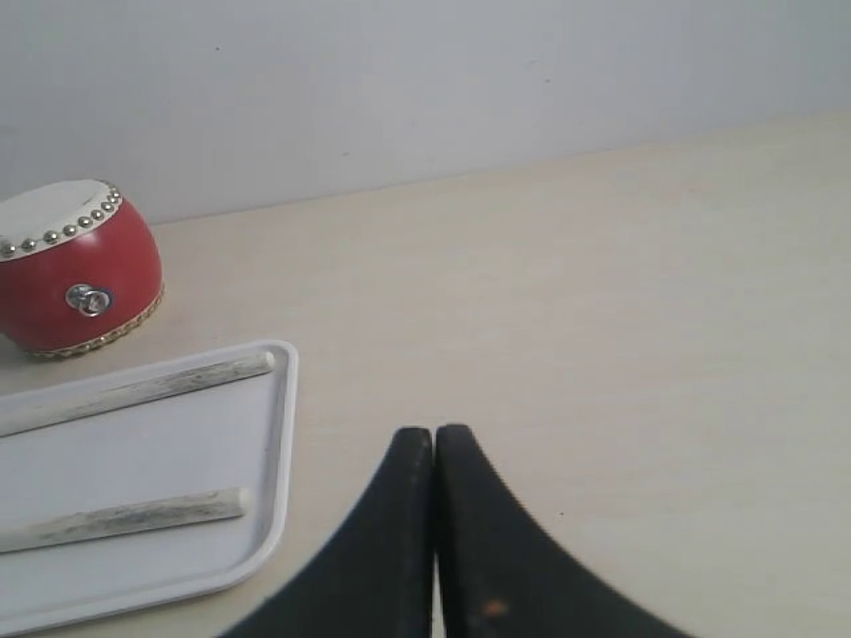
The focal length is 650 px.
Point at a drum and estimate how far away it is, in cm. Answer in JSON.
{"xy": [77, 274], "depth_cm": 47.8}
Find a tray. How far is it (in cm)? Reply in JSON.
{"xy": [274, 440], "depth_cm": 38.9}
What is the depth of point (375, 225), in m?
0.609
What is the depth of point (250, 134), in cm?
64.9
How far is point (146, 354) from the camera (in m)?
0.499
